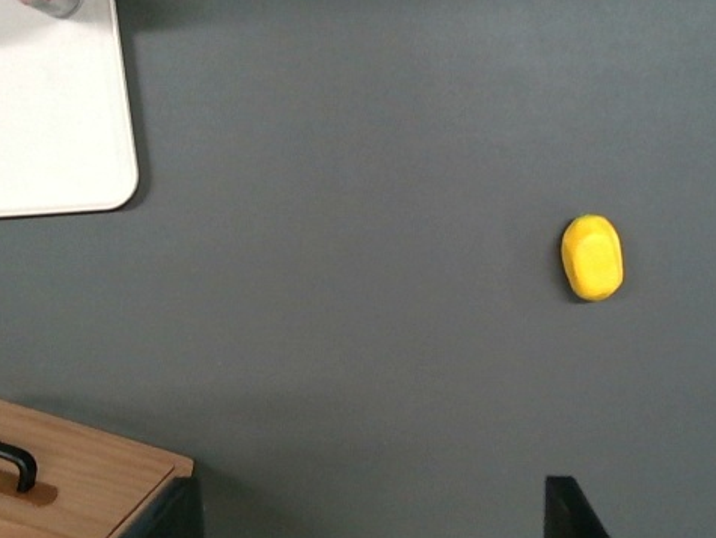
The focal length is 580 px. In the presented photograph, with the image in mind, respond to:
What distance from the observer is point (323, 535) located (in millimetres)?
616

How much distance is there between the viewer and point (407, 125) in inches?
22.04

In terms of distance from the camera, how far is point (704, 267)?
0.551 metres

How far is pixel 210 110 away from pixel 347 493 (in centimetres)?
41.2

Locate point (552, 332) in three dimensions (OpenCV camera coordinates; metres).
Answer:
(0.196, 0.064, 0.571)

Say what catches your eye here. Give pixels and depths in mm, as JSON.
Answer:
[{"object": "tray", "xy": [5, 122], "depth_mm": 590}]

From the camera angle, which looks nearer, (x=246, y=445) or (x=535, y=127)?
(x=535, y=127)

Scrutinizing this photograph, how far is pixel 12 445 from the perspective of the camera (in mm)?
549

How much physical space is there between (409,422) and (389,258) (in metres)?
0.172

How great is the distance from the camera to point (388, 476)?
1.977 ft

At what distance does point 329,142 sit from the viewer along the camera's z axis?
1.862ft

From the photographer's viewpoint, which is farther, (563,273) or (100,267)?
(100,267)

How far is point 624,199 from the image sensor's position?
1.807 ft

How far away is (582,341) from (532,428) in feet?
0.342

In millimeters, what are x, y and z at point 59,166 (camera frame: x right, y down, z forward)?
(-289, -99, 590)

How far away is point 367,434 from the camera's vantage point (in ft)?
1.964

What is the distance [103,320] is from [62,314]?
42mm
